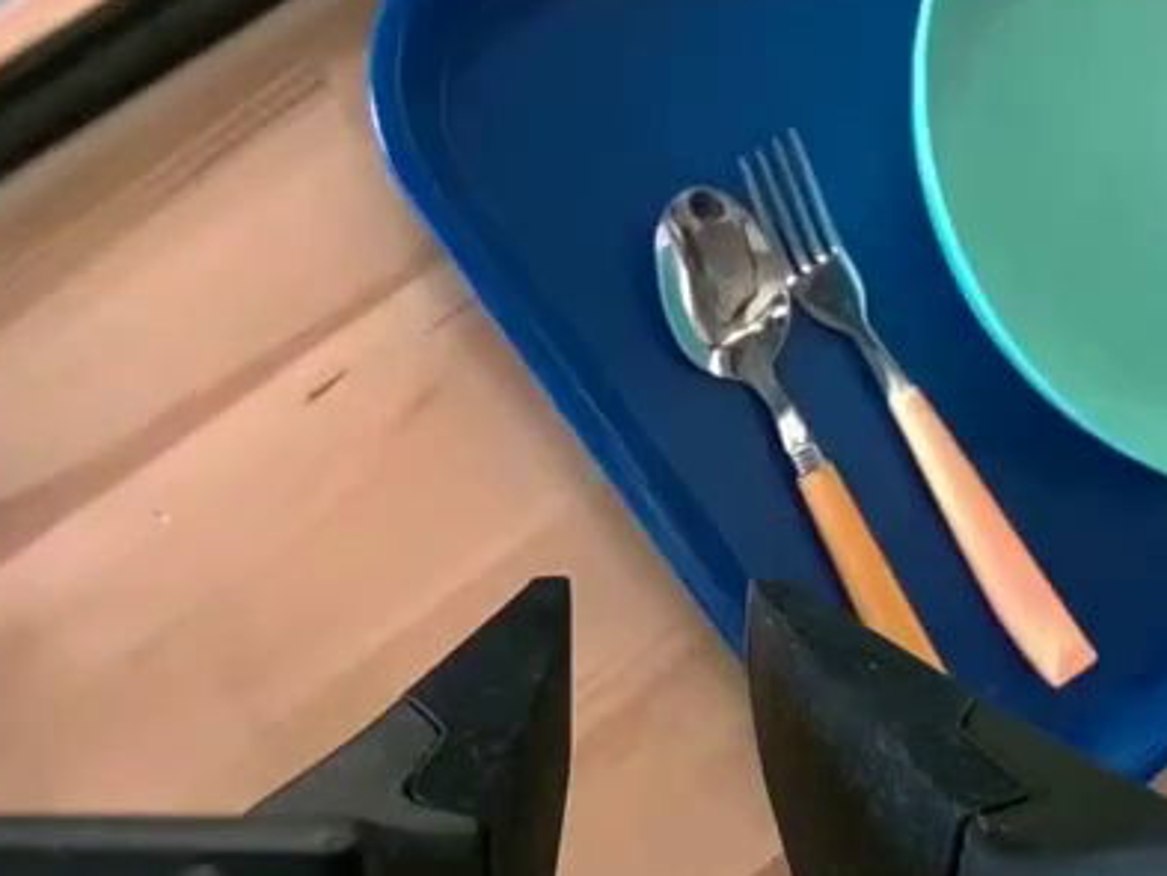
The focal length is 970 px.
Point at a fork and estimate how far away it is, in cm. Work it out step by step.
Position in the image: (776, 170)
Edges: (759, 149), (1065, 682)
Size in pixels = √((1065 - 759)² + (682 - 149)²) = 615 px
Real size ≈ 20.5 cm
Distance from the camera = focal length × real size / size in pixels = 970 × 20.5 / 615 = 32.3 cm
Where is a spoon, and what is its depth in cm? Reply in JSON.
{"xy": [726, 274], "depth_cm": 30.6}
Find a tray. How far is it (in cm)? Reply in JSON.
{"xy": [607, 46], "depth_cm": 31.6}
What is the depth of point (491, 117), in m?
0.31
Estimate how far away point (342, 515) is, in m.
0.30
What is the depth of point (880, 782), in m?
0.07
